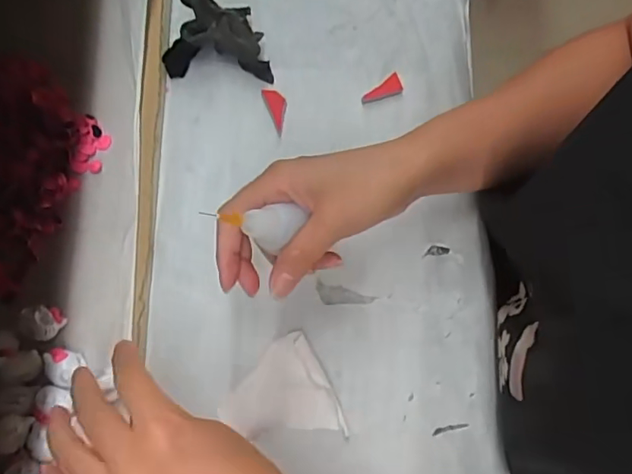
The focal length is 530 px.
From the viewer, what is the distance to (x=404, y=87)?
413mm

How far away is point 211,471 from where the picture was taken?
0.799ft

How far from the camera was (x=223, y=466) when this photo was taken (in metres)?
0.246

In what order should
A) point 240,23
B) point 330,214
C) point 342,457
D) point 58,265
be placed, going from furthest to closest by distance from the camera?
point 240,23
point 58,265
point 342,457
point 330,214

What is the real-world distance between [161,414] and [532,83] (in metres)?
0.289

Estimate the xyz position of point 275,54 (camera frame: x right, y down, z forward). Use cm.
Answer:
(-3.2, -14.5, 42.6)

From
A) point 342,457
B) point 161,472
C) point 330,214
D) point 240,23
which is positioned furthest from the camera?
point 240,23

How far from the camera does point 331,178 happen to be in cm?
28.4

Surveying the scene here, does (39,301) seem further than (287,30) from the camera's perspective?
No

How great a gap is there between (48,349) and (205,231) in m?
0.128

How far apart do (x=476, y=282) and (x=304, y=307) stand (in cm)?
11.8

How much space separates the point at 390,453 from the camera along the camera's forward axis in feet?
1.100

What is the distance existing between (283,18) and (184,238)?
19.7 centimetres

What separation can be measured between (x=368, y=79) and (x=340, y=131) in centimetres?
5.2

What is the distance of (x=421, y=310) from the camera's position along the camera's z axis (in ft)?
1.194

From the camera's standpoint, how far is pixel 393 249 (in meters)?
0.377

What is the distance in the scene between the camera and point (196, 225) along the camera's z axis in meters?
0.396

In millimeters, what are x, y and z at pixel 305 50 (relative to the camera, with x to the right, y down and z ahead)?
(-8, -151, 432)

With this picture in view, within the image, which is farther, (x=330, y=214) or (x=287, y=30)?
(x=287, y=30)

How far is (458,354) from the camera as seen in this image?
13.89 inches

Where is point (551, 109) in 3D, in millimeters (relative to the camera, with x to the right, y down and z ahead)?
(140, -76, 316)

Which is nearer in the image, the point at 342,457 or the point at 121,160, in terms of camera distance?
the point at 342,457

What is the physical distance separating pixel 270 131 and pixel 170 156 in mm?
78
